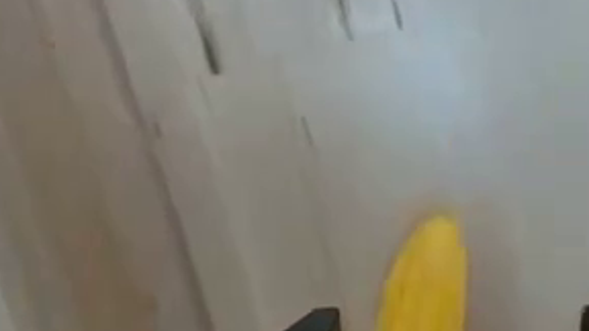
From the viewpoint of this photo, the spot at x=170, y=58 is 13.3 centimeters away.
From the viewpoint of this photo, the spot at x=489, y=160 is 13.2 centimeters away.
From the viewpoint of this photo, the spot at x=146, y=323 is 13.3 centimeters away.
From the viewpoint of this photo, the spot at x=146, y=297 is 13.3 centimeters away.
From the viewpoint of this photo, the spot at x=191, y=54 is 13.3 centimeters away.
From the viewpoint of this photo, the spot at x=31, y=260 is 13.4 centimeters away.
